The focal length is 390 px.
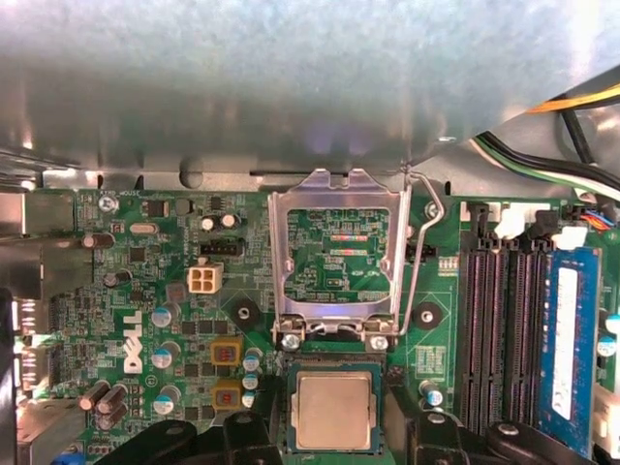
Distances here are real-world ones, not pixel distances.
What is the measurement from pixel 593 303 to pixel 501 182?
0.197 feet

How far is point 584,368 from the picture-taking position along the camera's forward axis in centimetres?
12.8

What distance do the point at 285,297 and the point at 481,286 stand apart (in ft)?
0.257

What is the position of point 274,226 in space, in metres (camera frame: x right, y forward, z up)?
(-0.012, 0.134, 0.004)

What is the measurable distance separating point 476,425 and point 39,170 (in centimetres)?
20.9

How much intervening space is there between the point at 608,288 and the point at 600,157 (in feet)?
0.184

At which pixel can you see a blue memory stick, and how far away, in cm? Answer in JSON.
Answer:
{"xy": [567, 339], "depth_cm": 13.5}

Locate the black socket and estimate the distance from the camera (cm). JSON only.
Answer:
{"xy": [288, 412], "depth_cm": 15.2}

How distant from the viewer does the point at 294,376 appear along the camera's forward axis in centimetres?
15.1

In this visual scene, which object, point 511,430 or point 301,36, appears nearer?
point 301,36

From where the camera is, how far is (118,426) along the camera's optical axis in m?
0.160

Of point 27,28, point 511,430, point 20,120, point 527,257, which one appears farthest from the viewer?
point 527,257

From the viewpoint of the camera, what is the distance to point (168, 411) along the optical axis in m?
0.154

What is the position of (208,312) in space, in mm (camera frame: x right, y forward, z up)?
(-41, 157, -31)

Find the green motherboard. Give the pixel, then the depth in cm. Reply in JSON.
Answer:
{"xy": [146, 292], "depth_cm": 15.7}

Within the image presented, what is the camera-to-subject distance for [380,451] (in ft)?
0.519

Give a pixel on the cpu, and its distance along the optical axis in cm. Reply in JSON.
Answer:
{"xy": [334, 410], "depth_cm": 15.0}

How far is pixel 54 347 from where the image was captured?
0.157 meters

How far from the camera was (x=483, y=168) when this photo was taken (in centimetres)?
16.3

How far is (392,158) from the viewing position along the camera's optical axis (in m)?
0.117

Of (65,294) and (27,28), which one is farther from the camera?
(65,294)
